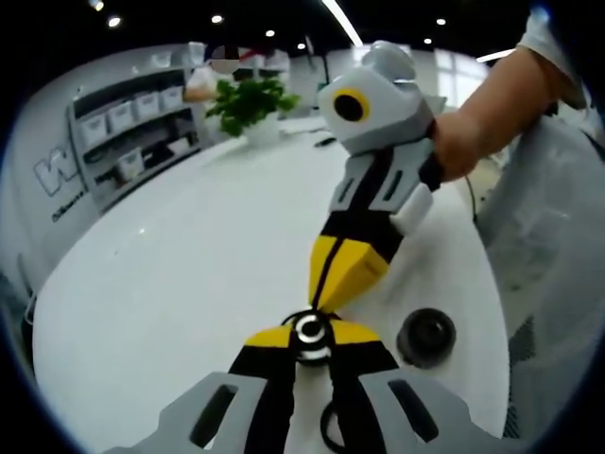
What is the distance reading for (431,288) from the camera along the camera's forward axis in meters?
0.145

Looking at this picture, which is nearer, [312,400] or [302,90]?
[312,400]

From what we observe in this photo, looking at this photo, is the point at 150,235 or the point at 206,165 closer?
the point at 150,235

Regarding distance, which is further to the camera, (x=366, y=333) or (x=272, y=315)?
(x=272, y=315)

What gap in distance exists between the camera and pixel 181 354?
0.121 m

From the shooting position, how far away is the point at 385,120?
0.113m

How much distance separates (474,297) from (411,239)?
0.095 metres

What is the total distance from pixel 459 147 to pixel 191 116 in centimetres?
302.3

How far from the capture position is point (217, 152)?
2.823 ft

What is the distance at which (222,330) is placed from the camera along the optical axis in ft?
0.464

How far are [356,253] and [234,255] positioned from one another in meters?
0.156

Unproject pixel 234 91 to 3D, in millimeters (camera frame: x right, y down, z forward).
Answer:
(-274, -532, 586)

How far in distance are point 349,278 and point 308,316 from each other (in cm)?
3.9

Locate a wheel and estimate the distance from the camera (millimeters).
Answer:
[310,327], 117 millimeters

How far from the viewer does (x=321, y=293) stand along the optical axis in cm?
11.6

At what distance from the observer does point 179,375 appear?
0.104 metres

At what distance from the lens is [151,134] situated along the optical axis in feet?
5.509

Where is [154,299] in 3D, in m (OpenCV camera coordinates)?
(-0.176, 0.077, 0.172)
